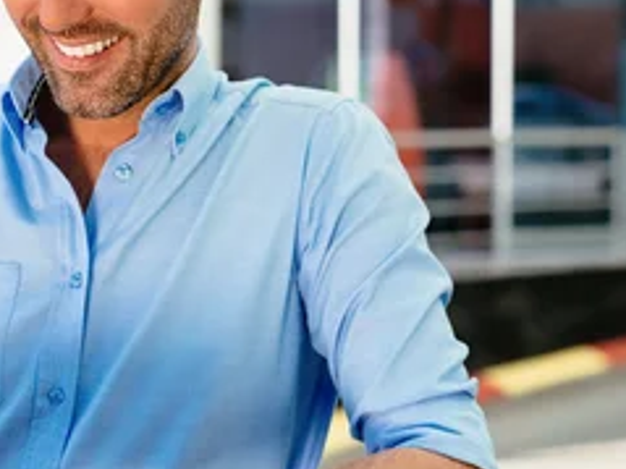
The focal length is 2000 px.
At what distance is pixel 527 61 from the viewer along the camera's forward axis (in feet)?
45.0

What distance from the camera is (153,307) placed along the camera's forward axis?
1519mm

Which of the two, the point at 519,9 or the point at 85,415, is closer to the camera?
the point at 85,415

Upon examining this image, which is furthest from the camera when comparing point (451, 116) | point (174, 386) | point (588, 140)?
point (451, 116)

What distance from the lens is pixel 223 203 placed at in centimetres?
153

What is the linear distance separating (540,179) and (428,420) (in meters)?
12.0

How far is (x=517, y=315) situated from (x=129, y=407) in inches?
373

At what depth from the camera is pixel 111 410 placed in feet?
4.98

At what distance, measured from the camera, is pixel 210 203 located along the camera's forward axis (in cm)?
152

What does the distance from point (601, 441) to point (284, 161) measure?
22.8 feet

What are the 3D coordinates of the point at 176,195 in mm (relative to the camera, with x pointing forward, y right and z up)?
(1545, -106, 30)

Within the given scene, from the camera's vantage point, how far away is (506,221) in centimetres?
1157

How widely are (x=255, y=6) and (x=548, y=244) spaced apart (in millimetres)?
2510

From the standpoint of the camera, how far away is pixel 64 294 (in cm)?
154

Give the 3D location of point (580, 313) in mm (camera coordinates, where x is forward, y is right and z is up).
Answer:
(11129, 1480, -435)

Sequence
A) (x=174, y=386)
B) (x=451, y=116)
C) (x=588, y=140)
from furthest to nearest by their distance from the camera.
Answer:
1. (x=451, y=116)
2. (x=588, y=140)
3. (x=174, y=386)

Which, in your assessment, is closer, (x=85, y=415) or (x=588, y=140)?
(x=85, y=415)

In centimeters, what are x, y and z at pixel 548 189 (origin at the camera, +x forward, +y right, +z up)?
(1329, 156, 30)

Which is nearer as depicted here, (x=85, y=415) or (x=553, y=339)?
(x=85, y=415)

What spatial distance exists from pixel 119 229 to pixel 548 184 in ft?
38.9

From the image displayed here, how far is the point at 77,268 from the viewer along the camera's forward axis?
1542 mm

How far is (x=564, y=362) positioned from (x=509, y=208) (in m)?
1.76

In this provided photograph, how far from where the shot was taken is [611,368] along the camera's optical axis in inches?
406
